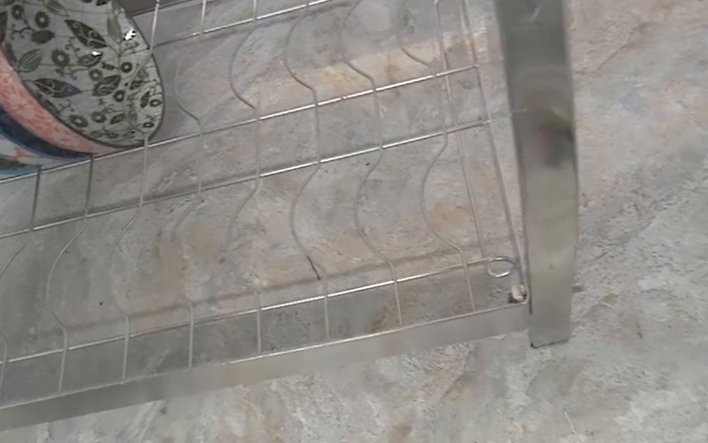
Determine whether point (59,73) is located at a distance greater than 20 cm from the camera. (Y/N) Y
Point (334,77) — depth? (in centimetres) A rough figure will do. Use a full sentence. The depth of point (334,77) is 44 cm.
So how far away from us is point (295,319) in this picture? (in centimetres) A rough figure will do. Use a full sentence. In camera coordinates, point (295,319) has a depth of 36 cm.
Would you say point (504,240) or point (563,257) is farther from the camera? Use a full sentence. Depth comparison of point (504,240) and point (563,257): the farther is point (504,240).
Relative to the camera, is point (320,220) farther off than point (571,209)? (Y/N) Y
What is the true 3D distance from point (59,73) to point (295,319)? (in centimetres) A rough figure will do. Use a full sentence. From point (59,73) to point (295,319) it is 23 cm.
